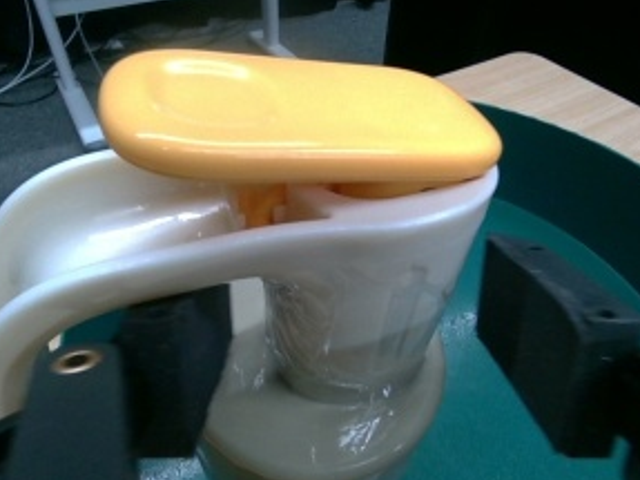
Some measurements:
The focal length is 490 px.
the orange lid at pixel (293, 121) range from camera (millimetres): 53
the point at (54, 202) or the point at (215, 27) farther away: point at (215, 27)
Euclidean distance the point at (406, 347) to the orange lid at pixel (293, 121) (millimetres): 51
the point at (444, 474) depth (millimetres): 196
